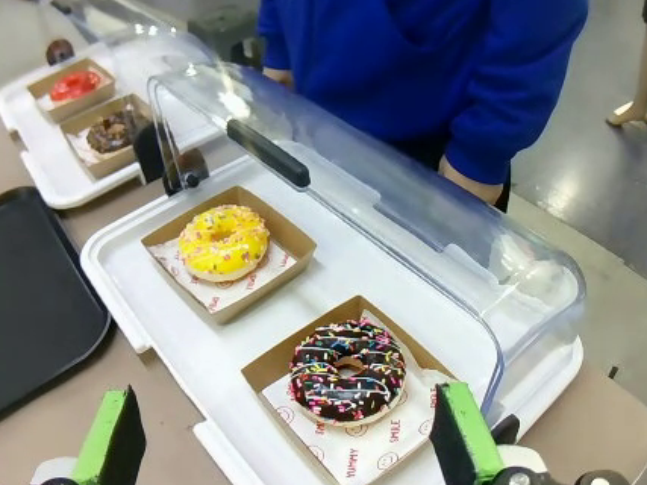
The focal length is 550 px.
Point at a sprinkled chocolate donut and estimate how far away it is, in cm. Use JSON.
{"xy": [359, 396], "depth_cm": 41.0}
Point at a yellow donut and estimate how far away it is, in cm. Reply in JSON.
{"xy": [225, 240], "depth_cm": 55.3}
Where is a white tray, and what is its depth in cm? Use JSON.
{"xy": [67, 187], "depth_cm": 68.3}
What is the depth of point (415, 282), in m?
0.54
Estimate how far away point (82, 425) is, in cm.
43.9
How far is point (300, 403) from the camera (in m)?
0.42
